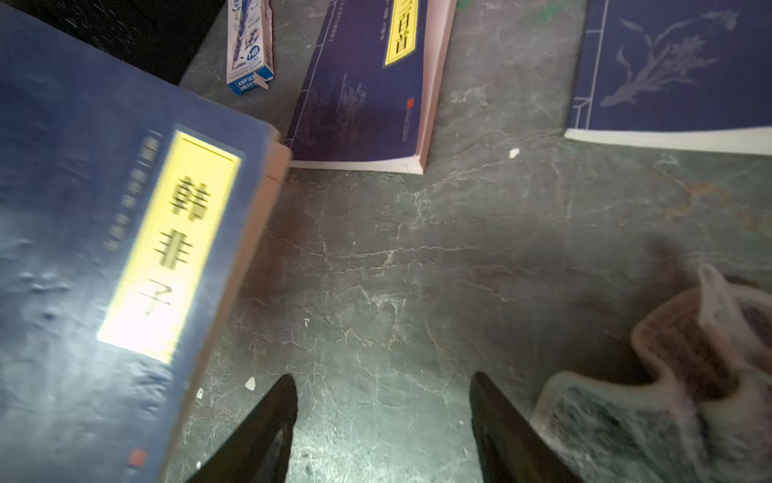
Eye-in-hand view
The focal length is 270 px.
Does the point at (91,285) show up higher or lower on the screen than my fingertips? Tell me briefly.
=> In the picture, the point at (91,285) appears higher than the fingertips.
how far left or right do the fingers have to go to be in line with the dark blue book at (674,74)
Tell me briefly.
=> Maybe 164 mm to the right.
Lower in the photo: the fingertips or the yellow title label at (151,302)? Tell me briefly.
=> The fingertips are lower in the photo.
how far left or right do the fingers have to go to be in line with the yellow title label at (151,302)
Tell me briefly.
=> Maybe 100 mm to the left.
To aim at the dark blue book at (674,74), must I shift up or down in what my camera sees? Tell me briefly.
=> The gripper should go up.
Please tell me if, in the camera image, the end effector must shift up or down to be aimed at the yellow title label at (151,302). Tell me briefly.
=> Looks like up.
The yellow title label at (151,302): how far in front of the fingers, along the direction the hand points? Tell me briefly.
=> 30 mm ahead.
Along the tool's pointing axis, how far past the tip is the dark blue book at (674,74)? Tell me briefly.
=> 113 mm in the pointing direction.
